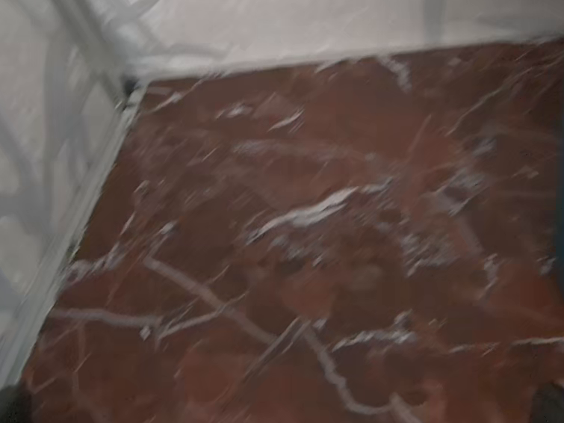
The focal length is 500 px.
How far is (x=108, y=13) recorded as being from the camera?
567 mm

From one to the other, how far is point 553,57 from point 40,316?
1.667ft

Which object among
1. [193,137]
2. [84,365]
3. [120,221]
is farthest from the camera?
[193,137]

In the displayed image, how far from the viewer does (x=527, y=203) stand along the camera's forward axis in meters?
0.39

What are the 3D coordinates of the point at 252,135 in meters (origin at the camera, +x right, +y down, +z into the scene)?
(-0.030, -0.074, 0.499)

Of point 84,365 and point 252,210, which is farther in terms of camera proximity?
point 252,210

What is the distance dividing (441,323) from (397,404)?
5.9 cm

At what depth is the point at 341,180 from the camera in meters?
0.44

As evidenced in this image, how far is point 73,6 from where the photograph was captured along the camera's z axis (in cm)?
53.5

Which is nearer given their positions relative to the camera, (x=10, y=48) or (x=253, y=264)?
(x=253, y=264)

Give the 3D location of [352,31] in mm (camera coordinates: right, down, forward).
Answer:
(79, -189, 540)

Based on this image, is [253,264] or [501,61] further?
[501,61]

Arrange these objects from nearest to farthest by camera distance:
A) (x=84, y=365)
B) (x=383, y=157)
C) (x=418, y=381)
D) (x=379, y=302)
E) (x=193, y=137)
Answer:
(x=418, y=381) → (x=379, y=302) → (x=84, y=365) → (x=383, y=157) → (x=193, y=137)

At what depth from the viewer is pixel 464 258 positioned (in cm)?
37.6

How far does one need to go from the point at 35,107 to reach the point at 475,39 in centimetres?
46.5

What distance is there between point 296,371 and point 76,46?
0.43 metres

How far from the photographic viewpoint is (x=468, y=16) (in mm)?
505

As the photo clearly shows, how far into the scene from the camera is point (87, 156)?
1.986ft

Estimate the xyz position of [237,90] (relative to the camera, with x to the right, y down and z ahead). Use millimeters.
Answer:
(-50, -128, 544)

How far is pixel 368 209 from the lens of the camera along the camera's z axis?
1.373 feet

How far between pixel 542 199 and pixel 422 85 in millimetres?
154

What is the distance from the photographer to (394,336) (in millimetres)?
360

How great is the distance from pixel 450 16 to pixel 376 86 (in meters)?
0.11
